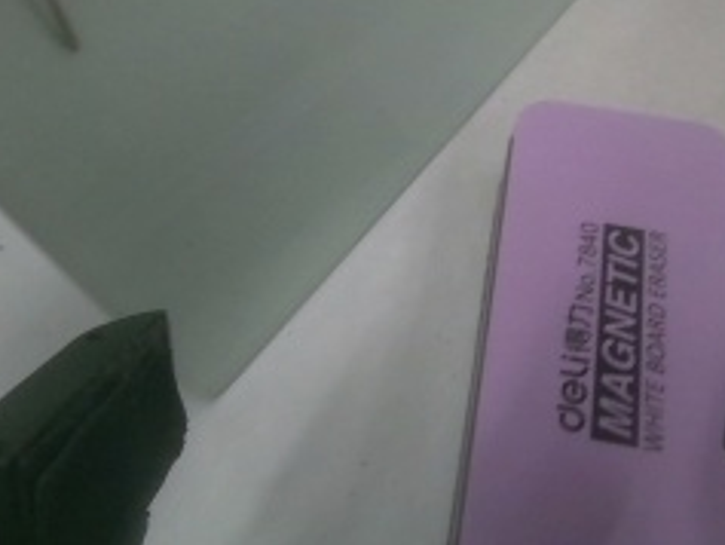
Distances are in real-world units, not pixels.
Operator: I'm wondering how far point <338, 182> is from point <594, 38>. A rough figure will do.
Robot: It comes to 4 inches.
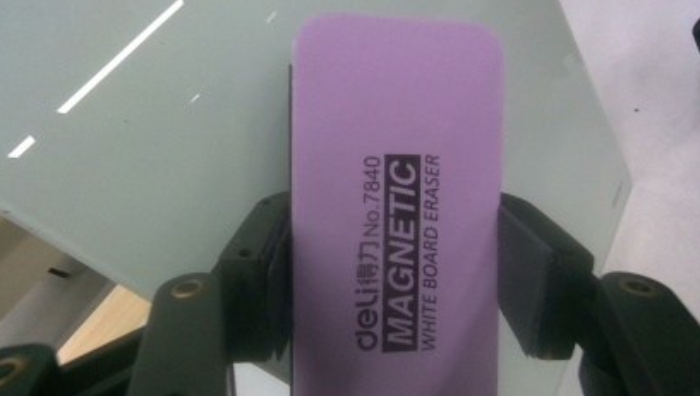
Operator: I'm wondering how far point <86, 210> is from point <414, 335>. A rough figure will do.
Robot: It comes to 3 inches.
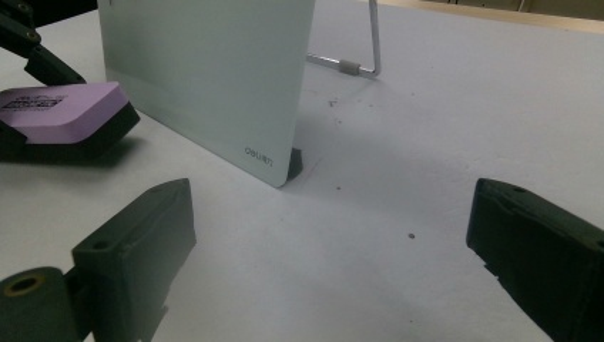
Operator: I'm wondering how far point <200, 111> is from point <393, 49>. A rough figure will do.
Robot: It comes to 8 inches.
